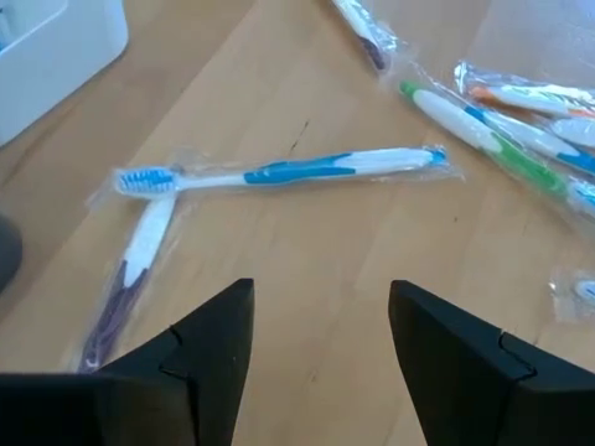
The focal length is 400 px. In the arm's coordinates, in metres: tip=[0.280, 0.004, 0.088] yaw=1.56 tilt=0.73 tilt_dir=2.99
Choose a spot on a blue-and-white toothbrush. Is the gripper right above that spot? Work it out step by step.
Blue-and-white toothbrush: at (286, 171)
Where the gripper would land: (281, 335)
Gap right in the image ≈ 0.001 m
Gap up in the image ≈ 0.085 m
Image right, in the arm's axes = (cos(yaw), sin(yaw)) = (cos(1.56), sin(1.56)) = (0.011, 1.000)
Image up, in the arm's axes = (-sin(yaw), cos(yaw)) = (-1.000, 0.011)
Move = gap right * image right + gap up * image up = 0.001 * (0.011, 1.000) + 0.085 * (-1.000, 0.011) = (-0.085, 0.002) m
Target = tip + move = (0.280, 0.004) + (-0.085, 0.002) = (0.195, 0.006) m
Distance to move = sqrt((-0.085)^2 + 0.002^2) = 0.085 m
Lined up (within 0.02 m)? 0.085 >= 0.02, so no
